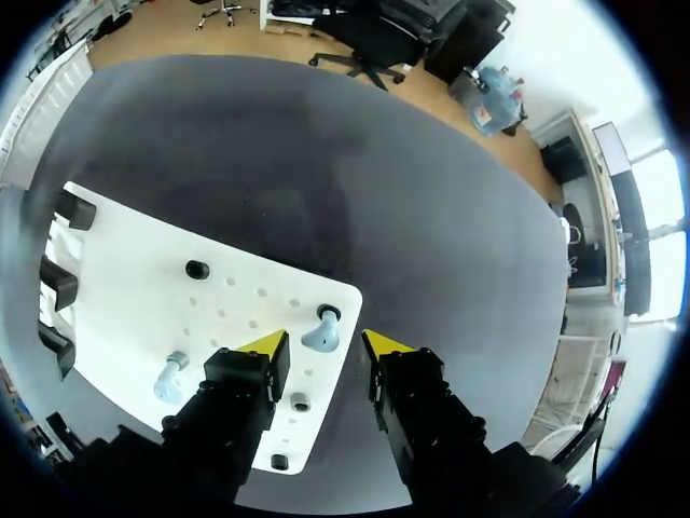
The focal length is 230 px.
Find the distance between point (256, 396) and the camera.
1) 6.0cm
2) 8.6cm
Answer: 1)
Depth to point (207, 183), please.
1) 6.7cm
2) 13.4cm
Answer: 2)
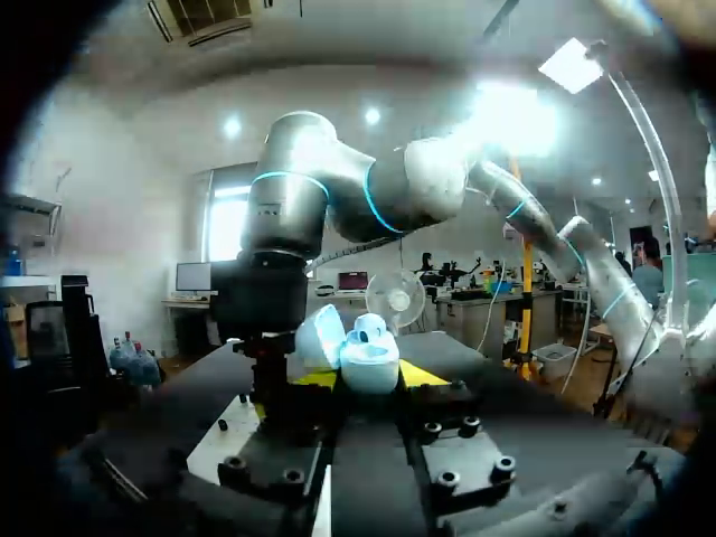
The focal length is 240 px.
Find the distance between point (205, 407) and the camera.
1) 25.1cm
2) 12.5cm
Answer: 1)
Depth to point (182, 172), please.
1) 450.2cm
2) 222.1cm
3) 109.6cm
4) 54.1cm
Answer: 2)
